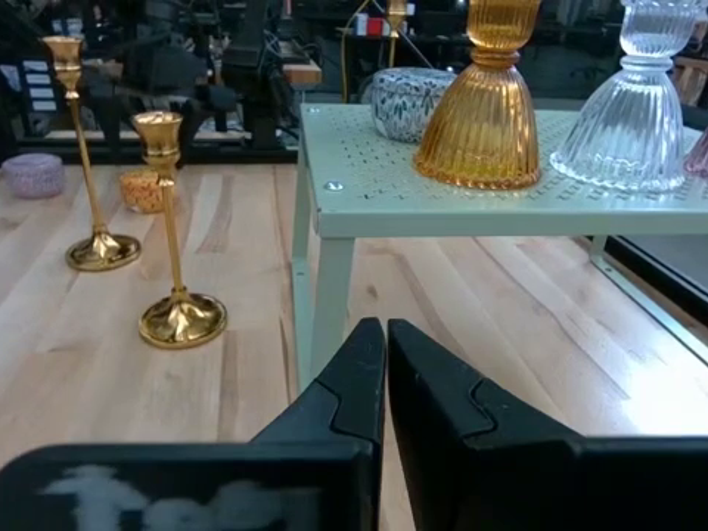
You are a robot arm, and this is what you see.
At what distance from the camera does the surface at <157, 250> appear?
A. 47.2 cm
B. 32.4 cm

A. 47.2 cm

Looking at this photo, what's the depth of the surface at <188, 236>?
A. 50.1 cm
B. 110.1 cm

A. 50.1 cm

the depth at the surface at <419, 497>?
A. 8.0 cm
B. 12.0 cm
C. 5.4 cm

A. 8.0 cm

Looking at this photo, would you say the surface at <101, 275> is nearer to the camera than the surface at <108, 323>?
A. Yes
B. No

B. No

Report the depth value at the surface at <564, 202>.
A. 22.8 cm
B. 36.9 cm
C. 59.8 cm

A. 22.8 cm

